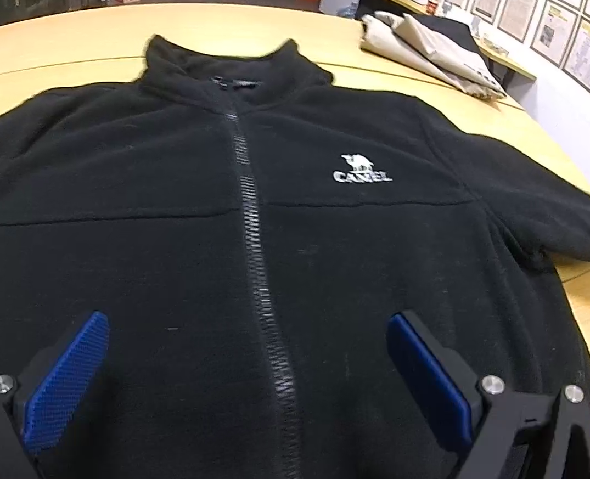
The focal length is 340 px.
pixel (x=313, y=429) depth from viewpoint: 0.135 metres
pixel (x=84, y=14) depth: 0.503 metres
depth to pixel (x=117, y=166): 0.212 metres
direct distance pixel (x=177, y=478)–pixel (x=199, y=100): 0.288 metres
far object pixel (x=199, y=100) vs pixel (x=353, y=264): Pixel (x=199, y=100)
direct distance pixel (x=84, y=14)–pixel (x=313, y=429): 0.822 metres
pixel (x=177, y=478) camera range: 0.107 metres
